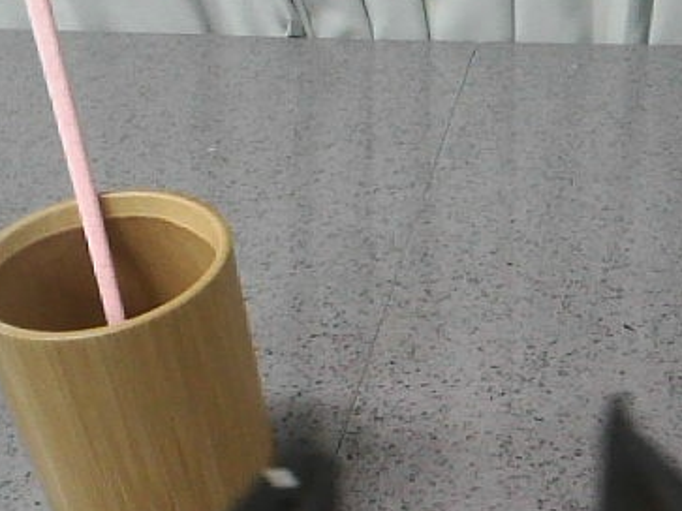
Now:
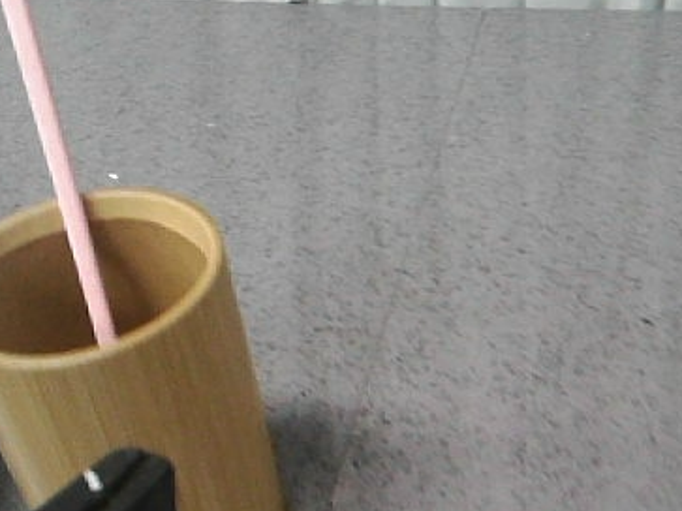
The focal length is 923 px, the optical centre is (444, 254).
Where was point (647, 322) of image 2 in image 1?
[628, 328]
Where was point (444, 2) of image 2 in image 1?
[437, 36]
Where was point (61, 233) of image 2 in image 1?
[77, 229]
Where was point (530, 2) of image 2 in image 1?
[520, 36]
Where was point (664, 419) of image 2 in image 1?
[643, 416]
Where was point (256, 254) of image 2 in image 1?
[255, 267]
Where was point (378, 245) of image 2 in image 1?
[372, 258]
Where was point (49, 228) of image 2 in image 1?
[67, 224]
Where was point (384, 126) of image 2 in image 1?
[379, 150]
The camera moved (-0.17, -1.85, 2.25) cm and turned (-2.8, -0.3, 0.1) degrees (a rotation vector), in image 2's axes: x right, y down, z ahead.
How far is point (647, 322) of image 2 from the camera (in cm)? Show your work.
Match in image 1: (628, 328)
Lens distortion: small
Corrected for the turn = (628, 328) rotated by (2.8, 0.3, -0.1) degrees = (633, 282)
Disparity in y = 282 - 322 = -40 px
Pixels from centre = 282 - 254 = 28 px
Depth = (focal length * move down - pixels from centre * move ahead) / disparity = (923 * (-1.85) - 28 * 2.25) / (-40) = (-1707.55 - 63) / (-40) = -1770.55 / (-40) = 44.3 cm
